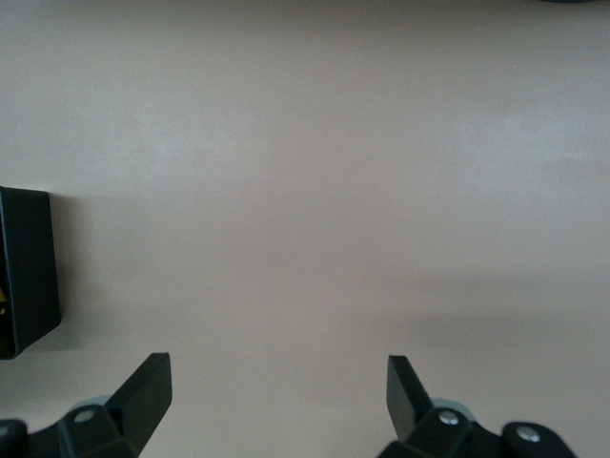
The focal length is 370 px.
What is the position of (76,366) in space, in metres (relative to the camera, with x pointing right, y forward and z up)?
(-0.382, 0.605, -0.226)

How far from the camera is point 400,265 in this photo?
22.85 inches

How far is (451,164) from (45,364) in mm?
732

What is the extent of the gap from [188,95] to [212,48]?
0.080m

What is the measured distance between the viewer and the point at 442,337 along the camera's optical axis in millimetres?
589

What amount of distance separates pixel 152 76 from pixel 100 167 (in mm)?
162

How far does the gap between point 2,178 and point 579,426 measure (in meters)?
1.013

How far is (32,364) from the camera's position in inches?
23.85

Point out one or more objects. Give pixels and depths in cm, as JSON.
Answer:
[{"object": "box", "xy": [24, 268], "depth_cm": 51.4}]

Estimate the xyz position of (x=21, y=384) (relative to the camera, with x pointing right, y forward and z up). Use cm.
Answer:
(-47.6, 60.9, -25.5)

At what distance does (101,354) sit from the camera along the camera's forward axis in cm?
60.2

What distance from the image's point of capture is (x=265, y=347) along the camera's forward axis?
0.596 metres

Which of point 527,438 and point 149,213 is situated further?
point 149,213

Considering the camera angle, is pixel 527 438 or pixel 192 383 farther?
pixel 192 383

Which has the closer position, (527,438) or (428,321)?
(527,438)

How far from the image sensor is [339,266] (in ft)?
1.911

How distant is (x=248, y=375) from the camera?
1.972 feet

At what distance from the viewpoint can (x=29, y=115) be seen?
1.867 ft
